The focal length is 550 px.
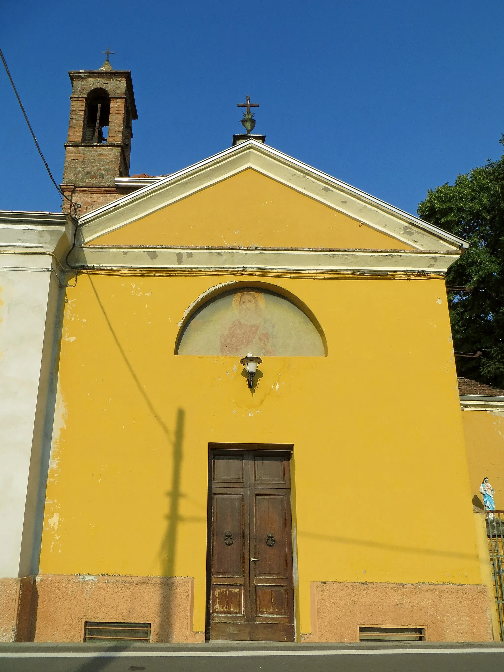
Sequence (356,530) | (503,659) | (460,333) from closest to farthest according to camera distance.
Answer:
(503,659)
(356,530)
(460,333)

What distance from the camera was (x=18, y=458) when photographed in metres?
7.12

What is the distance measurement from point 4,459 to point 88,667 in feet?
8.95

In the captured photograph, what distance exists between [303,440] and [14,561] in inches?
156

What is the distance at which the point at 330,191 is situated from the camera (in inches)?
349

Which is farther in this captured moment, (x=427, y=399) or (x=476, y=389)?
(x=476, y=389)

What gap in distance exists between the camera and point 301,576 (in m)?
7.21

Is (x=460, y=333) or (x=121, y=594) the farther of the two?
(x=460, y=333)

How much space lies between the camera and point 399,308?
8391mm

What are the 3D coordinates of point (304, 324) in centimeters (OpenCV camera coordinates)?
(81, -18, 849)

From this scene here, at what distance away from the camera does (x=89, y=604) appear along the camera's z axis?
23.1 ft

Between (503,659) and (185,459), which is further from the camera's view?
(185,459)

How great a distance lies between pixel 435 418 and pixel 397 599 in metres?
2.46

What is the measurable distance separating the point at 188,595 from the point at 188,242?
5.00 meters

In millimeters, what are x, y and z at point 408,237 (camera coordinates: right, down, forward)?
(2460, -1559, 8711)

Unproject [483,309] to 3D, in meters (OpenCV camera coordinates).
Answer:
(8.59, -0.97, 20.52)

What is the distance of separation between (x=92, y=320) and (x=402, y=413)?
4.72 m

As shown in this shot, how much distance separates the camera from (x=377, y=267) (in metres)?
8.56

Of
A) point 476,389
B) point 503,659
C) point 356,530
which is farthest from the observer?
point 476,389

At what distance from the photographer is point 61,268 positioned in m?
8.34

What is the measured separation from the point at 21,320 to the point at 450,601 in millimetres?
6852

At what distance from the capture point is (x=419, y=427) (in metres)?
7.82

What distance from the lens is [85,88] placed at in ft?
53.7
